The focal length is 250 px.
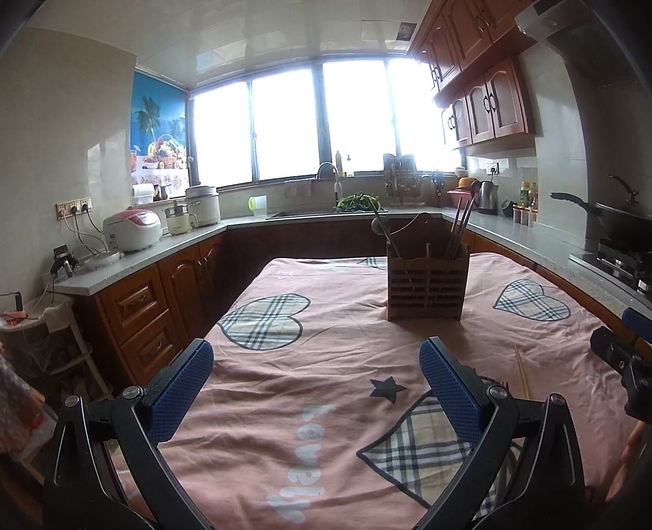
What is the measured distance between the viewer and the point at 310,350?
369 mm

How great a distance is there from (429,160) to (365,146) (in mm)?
608

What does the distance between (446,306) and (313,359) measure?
0.254 m

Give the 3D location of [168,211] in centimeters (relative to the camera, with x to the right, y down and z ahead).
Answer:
(-96.2, -37.0, 143.5)

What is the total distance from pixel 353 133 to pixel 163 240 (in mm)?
1800

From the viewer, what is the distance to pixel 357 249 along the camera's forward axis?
158.5cm

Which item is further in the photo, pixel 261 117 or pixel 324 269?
pixel 261 117

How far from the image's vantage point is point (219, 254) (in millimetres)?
1563

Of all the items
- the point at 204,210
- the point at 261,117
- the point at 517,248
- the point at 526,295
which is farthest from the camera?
the point at 261,117

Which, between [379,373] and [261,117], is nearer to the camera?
[379,373]

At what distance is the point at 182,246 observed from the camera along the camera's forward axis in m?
1.183

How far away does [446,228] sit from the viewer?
42.1 cm

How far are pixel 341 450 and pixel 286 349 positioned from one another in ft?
0.641

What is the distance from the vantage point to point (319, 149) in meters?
2.113

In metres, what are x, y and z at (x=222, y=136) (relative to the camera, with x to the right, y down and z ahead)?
(-0.924, -1.329, 2.188)

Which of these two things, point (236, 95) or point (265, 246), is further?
point (236, 95)

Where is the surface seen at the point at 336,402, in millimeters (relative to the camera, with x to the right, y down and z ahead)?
(27, 158, 265)

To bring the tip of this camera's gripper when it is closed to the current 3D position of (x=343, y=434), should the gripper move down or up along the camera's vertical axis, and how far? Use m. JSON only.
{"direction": "down", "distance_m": 0.140}

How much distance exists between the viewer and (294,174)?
2233 millimetres

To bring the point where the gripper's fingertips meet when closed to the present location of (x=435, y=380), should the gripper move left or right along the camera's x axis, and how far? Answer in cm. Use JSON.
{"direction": "right", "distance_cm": 5.1}

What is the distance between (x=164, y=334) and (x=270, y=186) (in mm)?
1515

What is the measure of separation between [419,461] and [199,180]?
2763 mm

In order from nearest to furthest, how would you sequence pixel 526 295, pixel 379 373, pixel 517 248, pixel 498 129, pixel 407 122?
pixel 379 373
pixel 526 295
pixel 517 248
pixel 498 129
pixel 407 122

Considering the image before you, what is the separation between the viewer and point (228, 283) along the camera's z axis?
5.516 ft

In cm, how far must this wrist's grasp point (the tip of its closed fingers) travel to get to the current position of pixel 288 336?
29.4

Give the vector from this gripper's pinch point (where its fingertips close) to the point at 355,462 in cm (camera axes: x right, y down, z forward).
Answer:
(4.0, 15.0, 5.2)

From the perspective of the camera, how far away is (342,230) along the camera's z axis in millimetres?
1556
